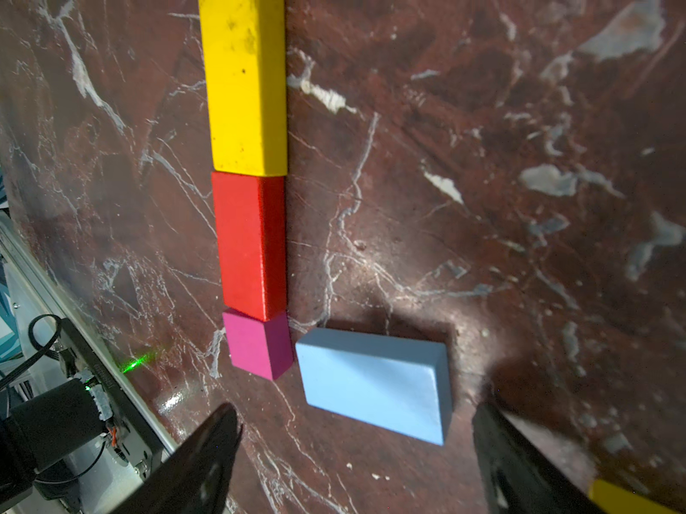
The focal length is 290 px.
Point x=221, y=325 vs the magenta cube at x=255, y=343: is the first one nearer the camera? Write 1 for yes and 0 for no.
0

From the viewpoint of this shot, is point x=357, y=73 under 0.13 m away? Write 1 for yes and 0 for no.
1

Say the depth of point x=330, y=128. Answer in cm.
10.7 cm.

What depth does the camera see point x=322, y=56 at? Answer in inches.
4.0 in.

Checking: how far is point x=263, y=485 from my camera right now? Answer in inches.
8.0 in.

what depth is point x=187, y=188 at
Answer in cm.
16.4 cm.

